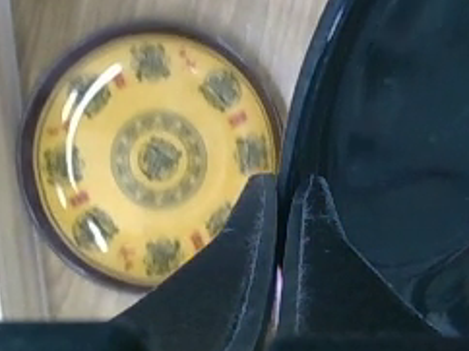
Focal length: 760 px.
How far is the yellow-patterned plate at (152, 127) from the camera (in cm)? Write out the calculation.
Physical size ≈ 14.6 cm
Edges: (49, 241), (228, 53)
Size in pixels = √((228 − 49)² + (241 − 53)²) = 260 px
Depth = focal length × physical size / size in pixels = 760 × 14.6 / 260 = 42.7 cm
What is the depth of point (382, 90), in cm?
16.6
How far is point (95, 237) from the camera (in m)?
0.428
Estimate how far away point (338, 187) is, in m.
0.167
